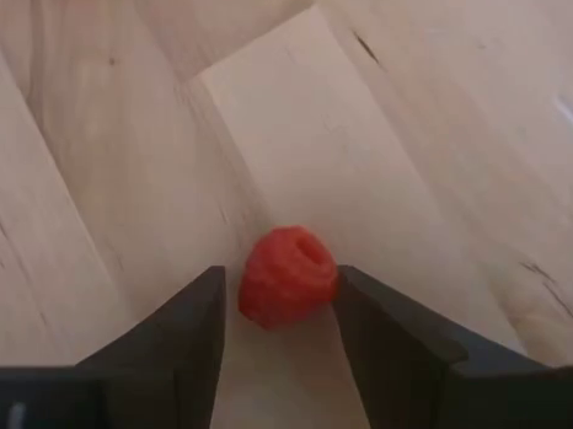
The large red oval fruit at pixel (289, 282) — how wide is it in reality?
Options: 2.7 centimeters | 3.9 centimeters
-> 2.7 centimeters
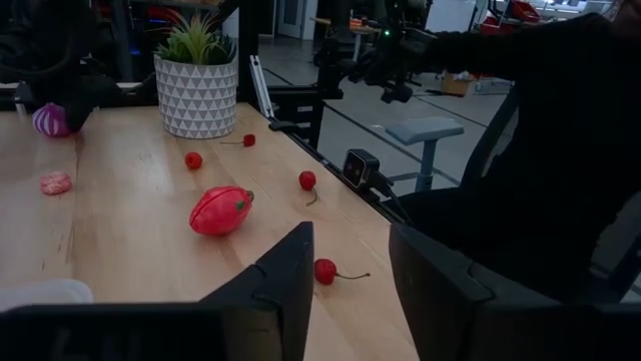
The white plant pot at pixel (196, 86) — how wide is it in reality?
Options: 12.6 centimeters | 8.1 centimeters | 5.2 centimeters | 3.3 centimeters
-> 12.6 centimeters
